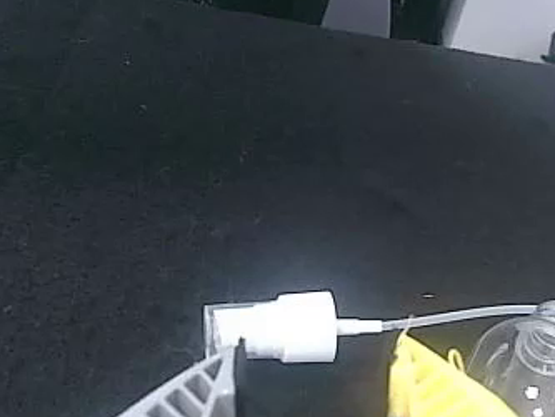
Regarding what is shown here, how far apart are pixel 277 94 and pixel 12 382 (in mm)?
196

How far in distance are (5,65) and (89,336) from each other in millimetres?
161

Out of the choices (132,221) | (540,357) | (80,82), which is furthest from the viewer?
(80,82)

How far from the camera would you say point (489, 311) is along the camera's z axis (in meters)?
0.286

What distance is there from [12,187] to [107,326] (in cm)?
7.7

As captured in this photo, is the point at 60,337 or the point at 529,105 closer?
the point at 60,337

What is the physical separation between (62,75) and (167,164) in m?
0.075

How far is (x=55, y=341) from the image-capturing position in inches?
9.69

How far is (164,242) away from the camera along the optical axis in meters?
0.286

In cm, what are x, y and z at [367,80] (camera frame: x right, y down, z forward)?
(4.7, -6.7, 40.0)

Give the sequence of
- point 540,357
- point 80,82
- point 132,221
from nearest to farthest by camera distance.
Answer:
1. point 540,357
2. point 132,221
3. point 80,82

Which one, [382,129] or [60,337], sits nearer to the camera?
[60,337]

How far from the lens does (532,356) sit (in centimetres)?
22.3

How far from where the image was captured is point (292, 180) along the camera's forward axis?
327 mm

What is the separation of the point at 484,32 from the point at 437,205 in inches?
79.18

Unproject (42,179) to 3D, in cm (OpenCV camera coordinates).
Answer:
(-9.1, -1.1, 30.2)

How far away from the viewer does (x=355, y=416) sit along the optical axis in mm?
242

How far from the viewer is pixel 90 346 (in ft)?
0.808

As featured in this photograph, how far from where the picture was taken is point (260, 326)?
9.78 inches

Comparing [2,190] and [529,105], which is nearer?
[2,190]

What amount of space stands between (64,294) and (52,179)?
0.060m

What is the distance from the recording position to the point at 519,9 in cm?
211.6

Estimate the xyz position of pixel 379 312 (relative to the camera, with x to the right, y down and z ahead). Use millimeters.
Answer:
(38, 39, 277)
